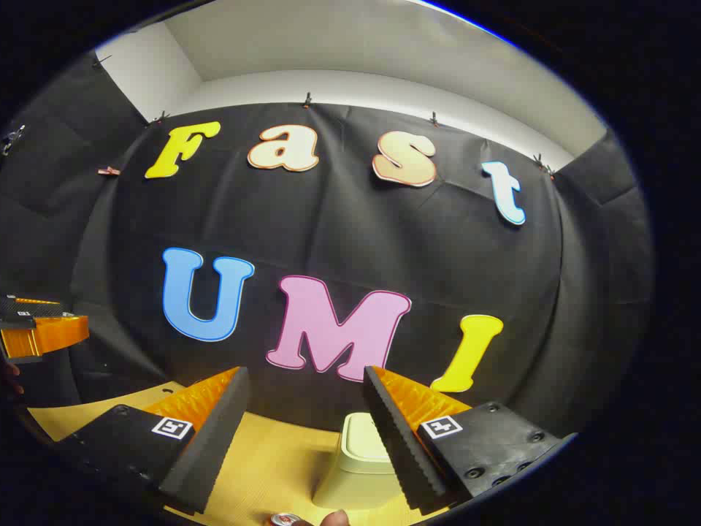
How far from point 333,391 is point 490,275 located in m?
0.612

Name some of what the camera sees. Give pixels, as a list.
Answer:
- pale desktop bin (358, 467)
- pop can (285, 520)
- wooden table (269, 460)

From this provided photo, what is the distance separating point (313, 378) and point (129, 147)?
114.0 cm

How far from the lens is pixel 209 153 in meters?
0.611

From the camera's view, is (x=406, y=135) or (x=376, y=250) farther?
(x=406, y=135)

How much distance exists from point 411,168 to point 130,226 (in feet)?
3.029

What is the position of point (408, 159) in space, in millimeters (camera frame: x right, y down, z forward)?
(200, -370, 666)

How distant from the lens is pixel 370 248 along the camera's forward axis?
2.032 feet

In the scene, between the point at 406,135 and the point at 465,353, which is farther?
the point at 406,135

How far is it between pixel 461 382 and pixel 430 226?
1.817ft

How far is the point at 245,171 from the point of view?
621 mm

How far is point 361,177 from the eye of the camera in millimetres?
650

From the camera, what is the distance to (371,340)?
598mm

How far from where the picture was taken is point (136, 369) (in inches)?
21.35

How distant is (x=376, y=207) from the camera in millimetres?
637

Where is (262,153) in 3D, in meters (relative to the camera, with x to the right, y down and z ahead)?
(-0.266, -0.411, 0.640)

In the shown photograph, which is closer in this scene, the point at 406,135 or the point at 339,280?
the point at 339,280

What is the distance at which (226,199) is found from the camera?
0.604 metres
